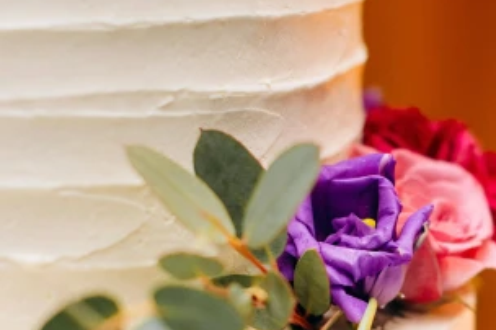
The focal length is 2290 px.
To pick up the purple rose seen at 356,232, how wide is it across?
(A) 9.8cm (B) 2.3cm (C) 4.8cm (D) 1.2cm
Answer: (C)
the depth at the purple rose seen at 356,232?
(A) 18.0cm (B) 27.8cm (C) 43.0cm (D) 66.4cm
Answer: (D)
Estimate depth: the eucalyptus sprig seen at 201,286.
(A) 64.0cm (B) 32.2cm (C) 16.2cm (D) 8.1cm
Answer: (A)
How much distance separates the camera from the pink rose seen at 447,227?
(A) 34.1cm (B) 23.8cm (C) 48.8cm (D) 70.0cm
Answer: (D)
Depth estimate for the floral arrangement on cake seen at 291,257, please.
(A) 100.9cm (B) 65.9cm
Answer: (B)
